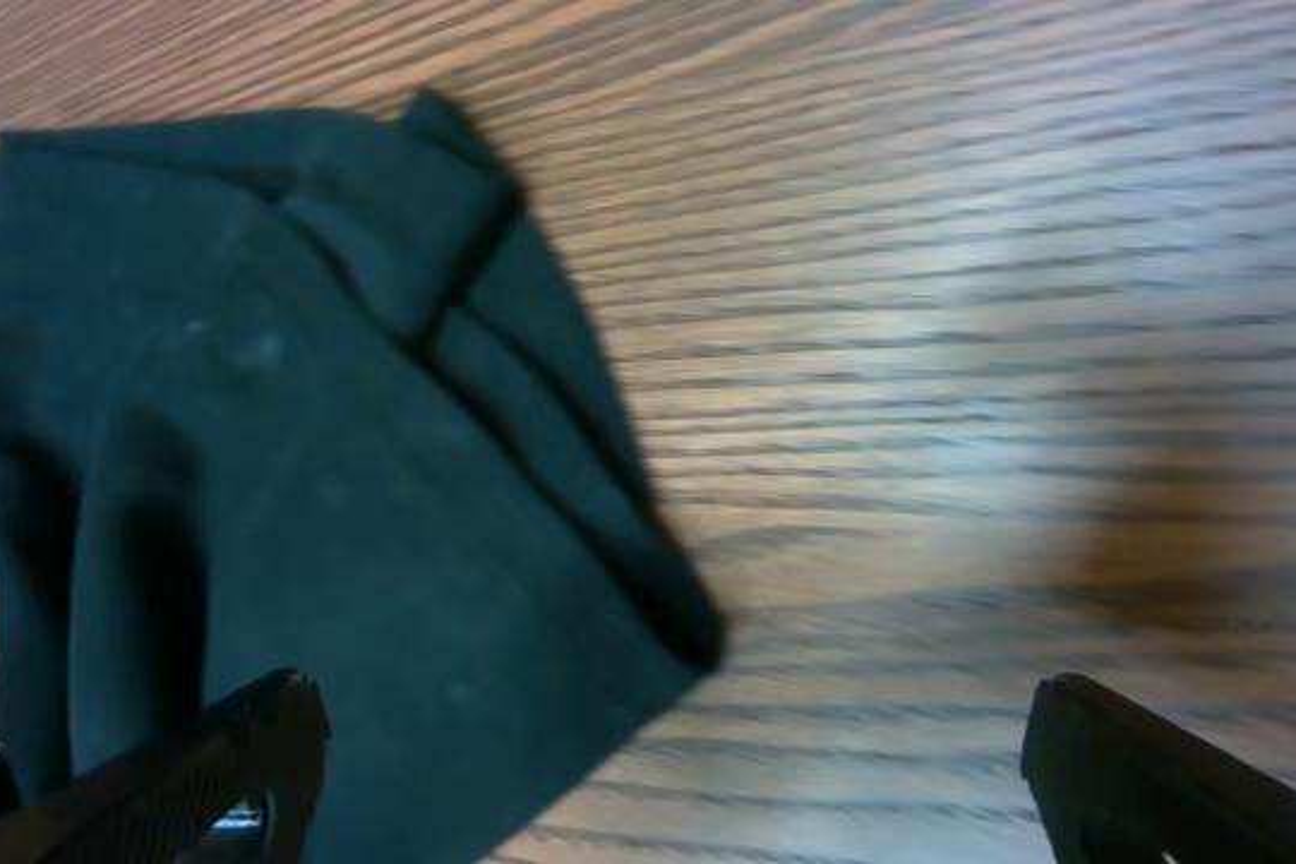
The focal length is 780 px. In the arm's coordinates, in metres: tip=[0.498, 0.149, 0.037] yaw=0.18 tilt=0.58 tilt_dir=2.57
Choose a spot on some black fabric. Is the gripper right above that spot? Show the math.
Black fabric: at (301, 471)
Spot straight below the gripper: (788, 618)
Gap right in the image: about -0.108 m
Gap up in the image: about 0.022 m
Image right, in the arm's axes = (cos(yaw), sin(yaw)) = (cos(0.18), sin(0.18)) = (0.984, 0.179)
Image up, in the arm's axes = (-sin(yaw), cos(yaw)) = (-0.179, 0.984)
Move = gap right * image right + gap up * image up = -0.108 * (0.984, 0.179) + 0.022 * (-0.179, 0.984) = (-0.110, 0.002) m
Goal = tip + move = (0.498, 0.149) + (-0.110, 0.002) = (0.388, 0.151) m
Length of the move = sqrt((-0.110)^2 + 0.002^2) = 0.110 m
Lined up (within 0.02 m)? 0.110 >= 0.02, so no
